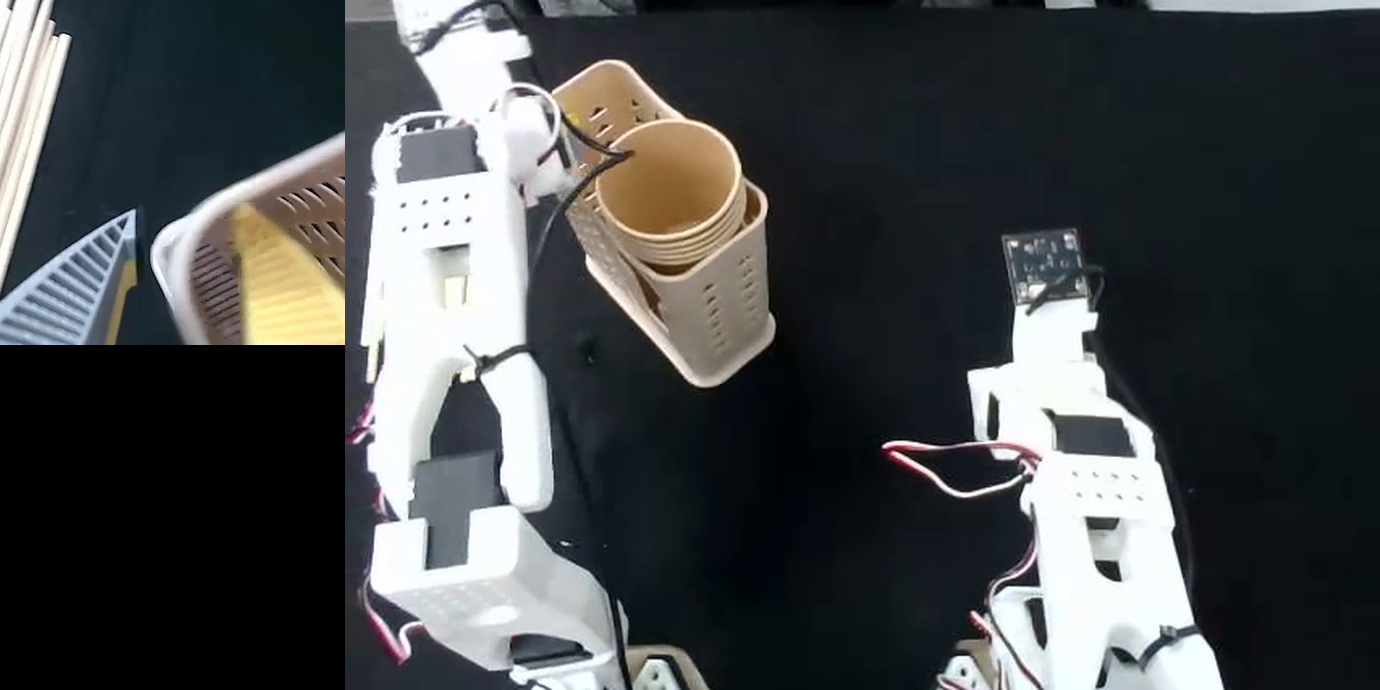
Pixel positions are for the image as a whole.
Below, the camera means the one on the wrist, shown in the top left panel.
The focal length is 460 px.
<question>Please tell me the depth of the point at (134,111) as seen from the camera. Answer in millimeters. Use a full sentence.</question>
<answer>In camera coordinates, the point at (134,111) has a depth of 237 millimeters.</answer>
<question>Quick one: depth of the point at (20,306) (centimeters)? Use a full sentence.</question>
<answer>In this image, the depth of the point at (20,306) is roughly 9.2 centimeters.</answer>
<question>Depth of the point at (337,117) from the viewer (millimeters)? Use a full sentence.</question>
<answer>From where the picture was taken, the point at (337,117) is about 248 millimeters away.</answer>
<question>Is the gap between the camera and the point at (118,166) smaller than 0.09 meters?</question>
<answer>no</answer>
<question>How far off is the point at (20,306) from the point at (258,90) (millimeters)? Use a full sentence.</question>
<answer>The 3D distance between the point at (258,90) and the point at (20,306) comes to 183 millimeters.</answer>
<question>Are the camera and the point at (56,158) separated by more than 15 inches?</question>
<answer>no</answer>
